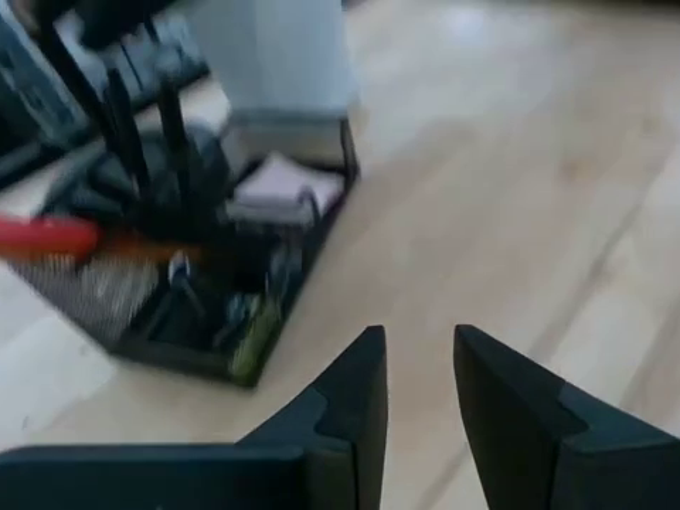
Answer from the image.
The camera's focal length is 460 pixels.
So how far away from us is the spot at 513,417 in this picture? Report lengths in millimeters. 68 millimeters.
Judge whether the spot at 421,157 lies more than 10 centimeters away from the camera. Yes.
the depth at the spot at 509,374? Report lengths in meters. 0.075 meters.
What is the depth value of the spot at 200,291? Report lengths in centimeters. 27.2 centimeters.
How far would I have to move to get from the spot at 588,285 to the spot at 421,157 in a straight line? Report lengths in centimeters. 16.3 centimeters.
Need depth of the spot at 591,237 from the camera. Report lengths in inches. 10.6 inches.
